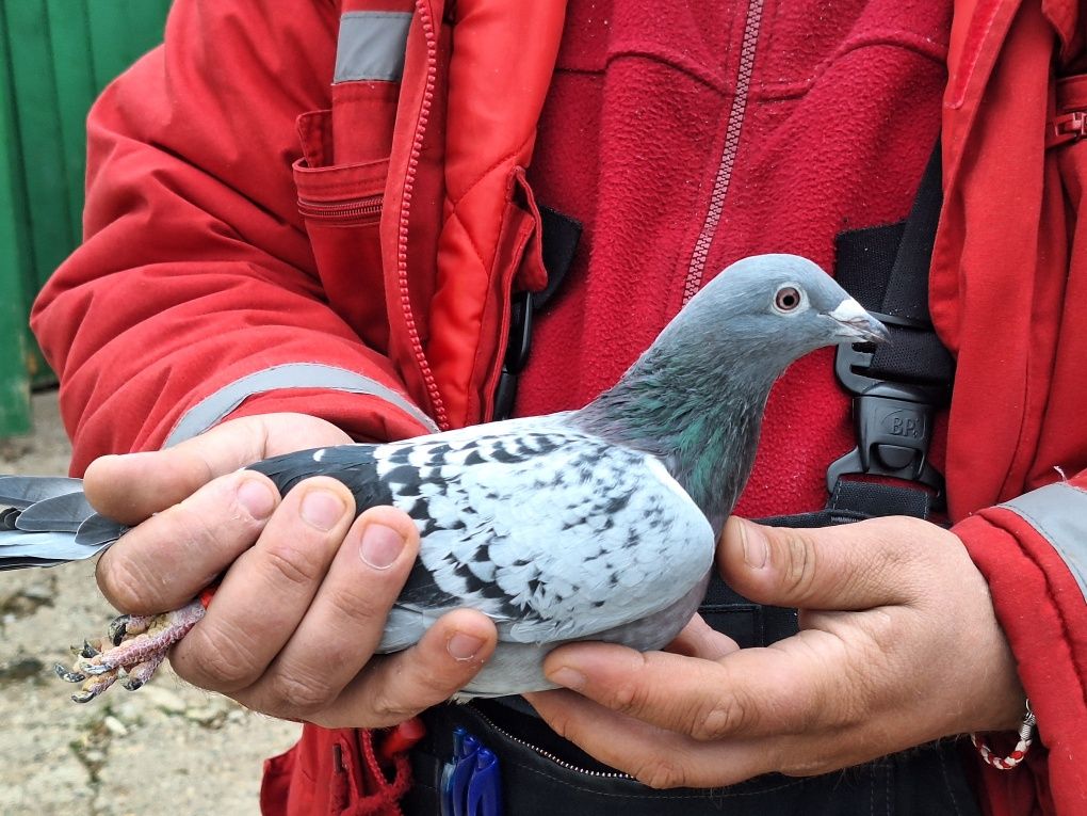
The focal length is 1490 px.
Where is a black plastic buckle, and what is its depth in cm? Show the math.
Position in the image: (889, 419)
Opposite edges: (870, 313), (937, 506)
Apparent size = sqrt((937 - 870)^2 + (506 - 313)^2) = 204 px
True size ≈ 7.1 cm
Depth = focal length * true size / apparent size = 1490 * 7.1 / 204 = 51.9 cm
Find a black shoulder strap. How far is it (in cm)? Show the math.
Position in the image: (892, 366)
Opposite edges: (886, 512), (938, 144)
Apparent size = sqrt((938 - 886)^2 + (512 - 144)^2) = 372 px
True size ≈ 12.9 cm
Depth = focal length * true size / apparent size = 1490 * 12.9 / 372 = 51.7 cm
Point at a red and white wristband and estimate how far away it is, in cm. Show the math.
Position in the image: (1019, 747)
Opposite edges: (986, 762), (1036, 720)
Apparent size = sqrt((1036 - 986)^2 + (762 - 720)^2) = 65 px
True size ≈ 2.1 cm
Depth = focal length * true size / apparent size = 1490 * 2.1 / 65 = 48.1 cm
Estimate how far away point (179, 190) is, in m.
0.575
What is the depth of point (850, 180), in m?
0.531
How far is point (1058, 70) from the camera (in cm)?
49.8
